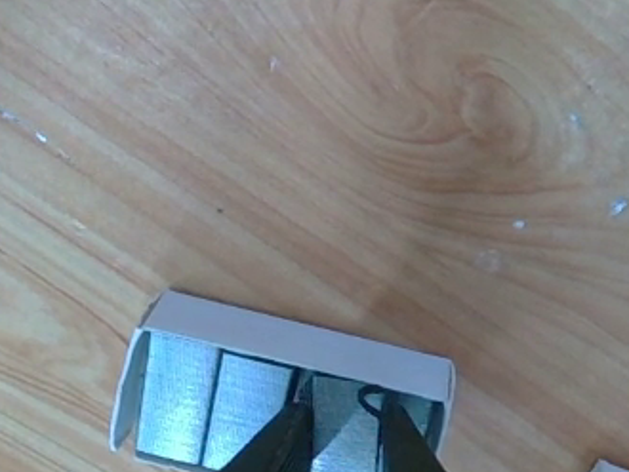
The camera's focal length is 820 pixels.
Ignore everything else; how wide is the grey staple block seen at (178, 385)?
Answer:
12 millimeters
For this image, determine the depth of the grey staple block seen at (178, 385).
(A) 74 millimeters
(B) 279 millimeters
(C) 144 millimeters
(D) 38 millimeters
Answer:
(C)
